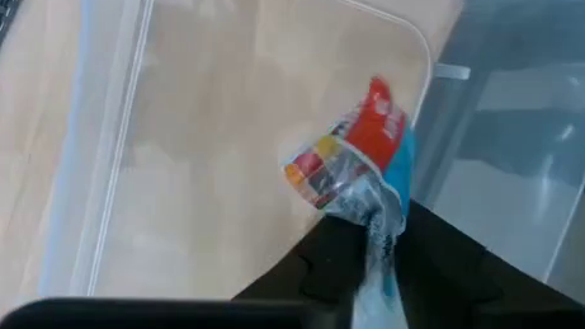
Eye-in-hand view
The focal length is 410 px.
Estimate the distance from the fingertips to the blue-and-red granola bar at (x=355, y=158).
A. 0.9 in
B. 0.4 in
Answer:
A
